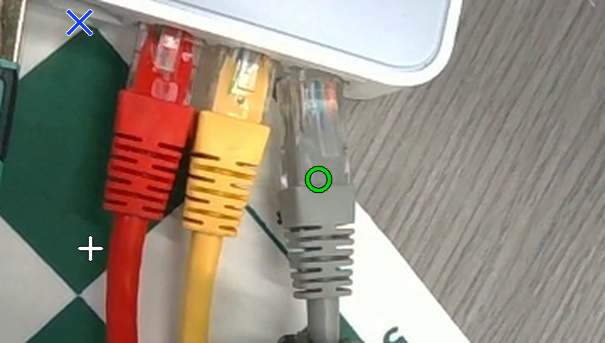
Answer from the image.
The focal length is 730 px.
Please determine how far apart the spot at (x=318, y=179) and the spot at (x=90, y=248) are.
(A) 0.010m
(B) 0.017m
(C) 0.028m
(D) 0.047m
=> D
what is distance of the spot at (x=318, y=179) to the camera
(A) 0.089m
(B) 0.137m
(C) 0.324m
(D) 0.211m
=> B
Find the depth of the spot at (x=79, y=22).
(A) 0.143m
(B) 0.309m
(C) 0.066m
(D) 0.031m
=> A
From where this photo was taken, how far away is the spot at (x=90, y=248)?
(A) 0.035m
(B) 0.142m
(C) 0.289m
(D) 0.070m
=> B
